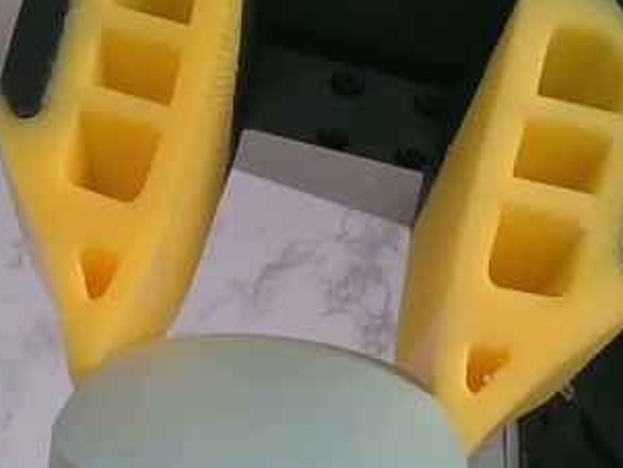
Range to point (378, 9) (mm)? Just the number. 142
Distance of point (395, 180) relative to point (223, 174) (mm)? Just the number. 648
What's the range from the camera to point (382, 165) (mm)? Just the number. 767
